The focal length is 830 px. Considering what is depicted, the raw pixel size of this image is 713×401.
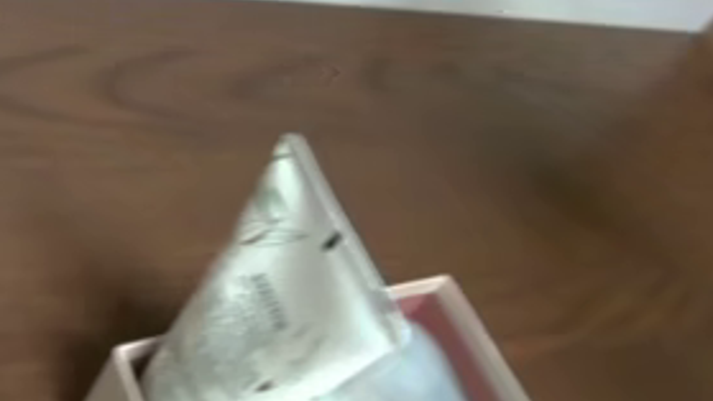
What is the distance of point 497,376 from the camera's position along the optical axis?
1.385 feet

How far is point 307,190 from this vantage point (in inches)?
10.23

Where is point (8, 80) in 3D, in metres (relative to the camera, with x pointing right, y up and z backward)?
(-0.220, 0.077, -0.499)

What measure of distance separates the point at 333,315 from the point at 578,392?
374 millimetres

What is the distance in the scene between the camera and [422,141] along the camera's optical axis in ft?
2.202

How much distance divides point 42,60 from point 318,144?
203mm

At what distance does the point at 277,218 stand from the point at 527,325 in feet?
1.194

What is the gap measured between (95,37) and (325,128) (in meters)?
0.180

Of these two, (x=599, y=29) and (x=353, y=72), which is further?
(x=599, y=29)

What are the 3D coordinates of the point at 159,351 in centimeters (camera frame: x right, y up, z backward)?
(-7.7, -5.9, -31.8)

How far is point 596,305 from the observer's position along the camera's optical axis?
64.7 cm

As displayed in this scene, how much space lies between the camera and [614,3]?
36.80 inches

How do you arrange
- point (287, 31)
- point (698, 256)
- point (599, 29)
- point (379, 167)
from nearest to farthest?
point (379, 167) < point (287, 31) < point (698, 256) < point (599, 29)

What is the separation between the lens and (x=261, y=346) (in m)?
0.271

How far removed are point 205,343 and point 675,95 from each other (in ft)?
2.518

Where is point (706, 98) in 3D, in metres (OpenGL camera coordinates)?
(0.365, 0.108, -0.968)

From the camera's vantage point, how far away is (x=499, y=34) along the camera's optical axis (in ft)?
2.768

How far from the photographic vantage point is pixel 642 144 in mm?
839

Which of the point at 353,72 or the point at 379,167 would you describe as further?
the point at 353,72

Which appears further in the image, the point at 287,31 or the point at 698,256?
the point at 698,256

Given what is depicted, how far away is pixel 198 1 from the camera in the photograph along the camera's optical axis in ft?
2.121

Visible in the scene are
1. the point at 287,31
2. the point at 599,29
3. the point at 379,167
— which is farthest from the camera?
the point at 599,29

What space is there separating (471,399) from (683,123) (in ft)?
1.868
